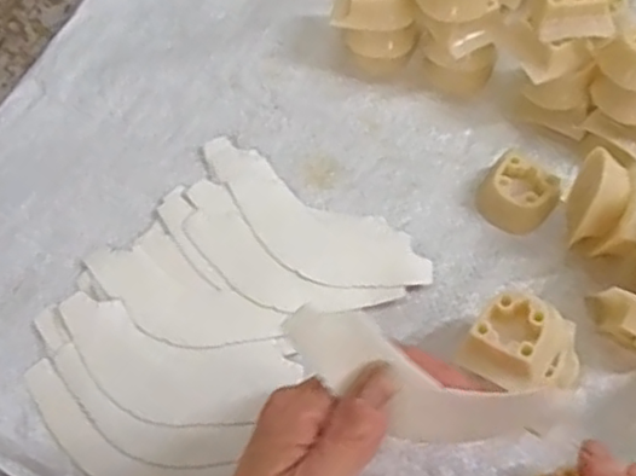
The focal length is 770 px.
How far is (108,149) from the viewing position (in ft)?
1.431

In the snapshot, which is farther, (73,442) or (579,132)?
(579,132)

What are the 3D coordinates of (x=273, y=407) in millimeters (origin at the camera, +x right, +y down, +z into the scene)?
(-16, 62, 283)

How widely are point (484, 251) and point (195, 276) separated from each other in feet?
0.495

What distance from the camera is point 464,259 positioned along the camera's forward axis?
1.320 ft

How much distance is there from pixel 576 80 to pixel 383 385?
234mm

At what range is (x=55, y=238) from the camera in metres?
0.412

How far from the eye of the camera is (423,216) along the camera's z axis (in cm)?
41.6

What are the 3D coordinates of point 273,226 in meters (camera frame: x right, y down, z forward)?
(-0.023, -0.006, 0.410)

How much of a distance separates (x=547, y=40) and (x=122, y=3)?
0.256 meters

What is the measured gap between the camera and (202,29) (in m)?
0.472

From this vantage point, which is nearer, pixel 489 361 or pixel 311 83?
pixel 489 361

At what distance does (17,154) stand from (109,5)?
0.116 m

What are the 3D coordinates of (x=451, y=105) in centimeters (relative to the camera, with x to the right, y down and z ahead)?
(7.8, -7.7, 44.9)

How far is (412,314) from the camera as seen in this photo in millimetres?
388

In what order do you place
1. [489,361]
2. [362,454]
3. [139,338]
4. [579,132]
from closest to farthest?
[362,454], [489,361], [139,338], [579,132]

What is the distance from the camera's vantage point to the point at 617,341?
378 millimetres

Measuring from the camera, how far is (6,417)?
367mm

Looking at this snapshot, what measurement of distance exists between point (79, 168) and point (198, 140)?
0.068 meters

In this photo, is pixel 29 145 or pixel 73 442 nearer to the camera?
pixel 73 442

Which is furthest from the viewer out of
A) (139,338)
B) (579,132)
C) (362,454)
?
(579,132)

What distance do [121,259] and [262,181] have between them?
3.39 inches

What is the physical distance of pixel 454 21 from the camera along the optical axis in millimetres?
414
